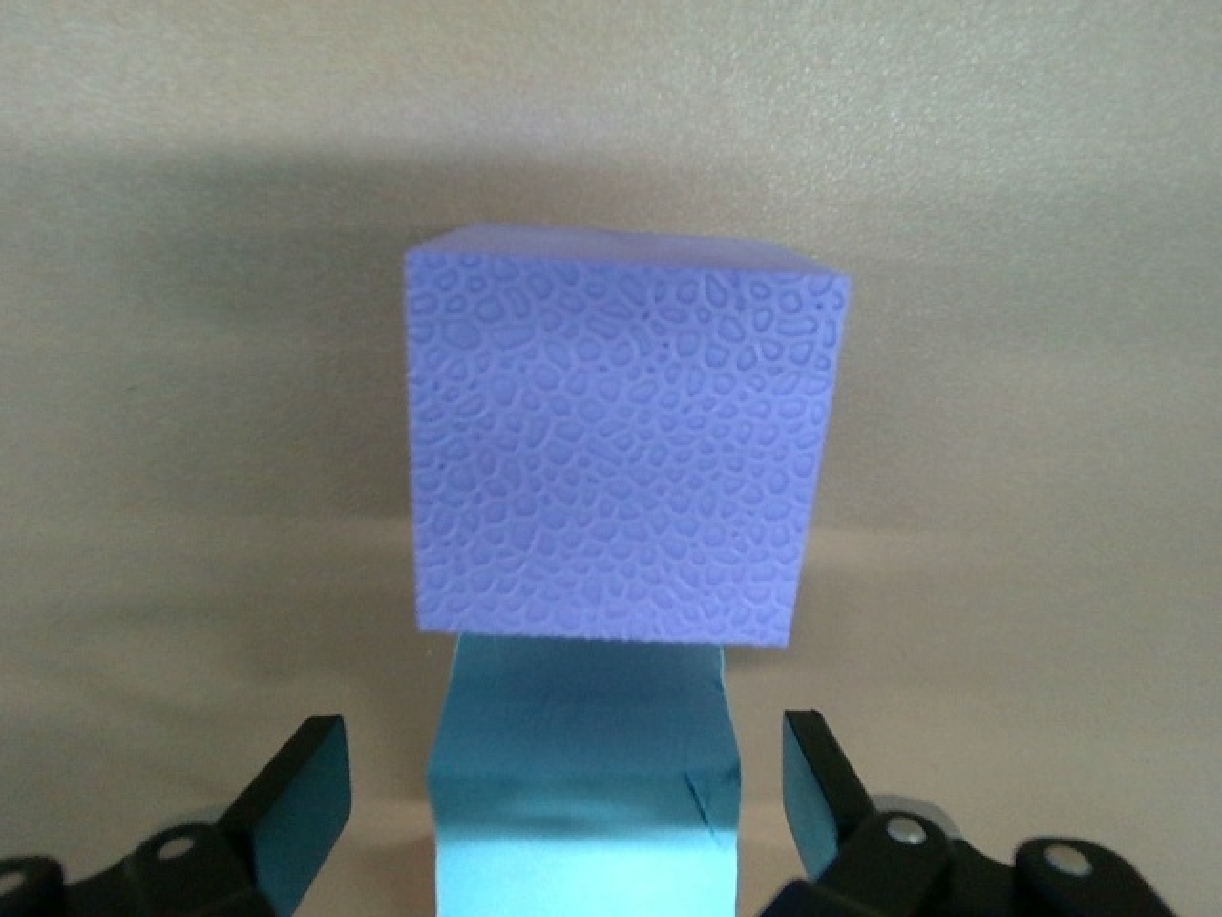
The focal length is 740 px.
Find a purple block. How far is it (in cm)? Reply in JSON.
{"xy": [621, 390], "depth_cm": 10.1}
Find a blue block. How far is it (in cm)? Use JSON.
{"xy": [583, 768], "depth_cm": 12.8}
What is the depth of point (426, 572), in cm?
11.1
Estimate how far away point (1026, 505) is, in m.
0.17
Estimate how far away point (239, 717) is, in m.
0.20
